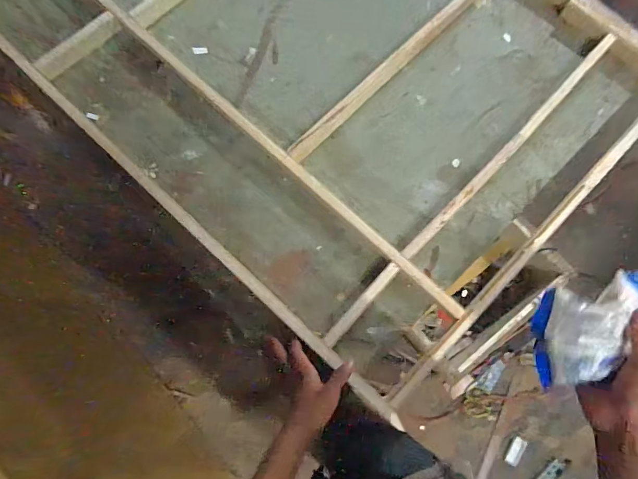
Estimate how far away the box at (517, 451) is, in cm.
136.0
